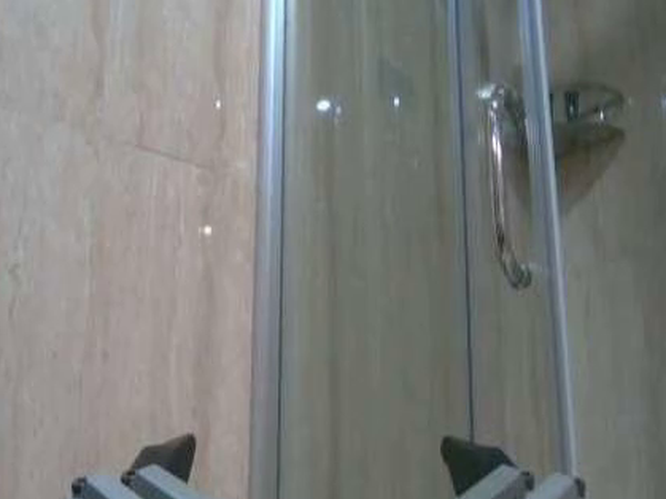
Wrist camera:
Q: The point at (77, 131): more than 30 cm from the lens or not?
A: yep
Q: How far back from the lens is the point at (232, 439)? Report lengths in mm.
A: 789 mm
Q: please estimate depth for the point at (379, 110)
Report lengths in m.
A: 0.729 m
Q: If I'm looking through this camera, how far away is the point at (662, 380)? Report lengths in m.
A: 1.166 m
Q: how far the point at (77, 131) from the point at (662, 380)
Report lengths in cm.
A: 122.0 cm
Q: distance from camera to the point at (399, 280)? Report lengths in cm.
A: 65.1 cm
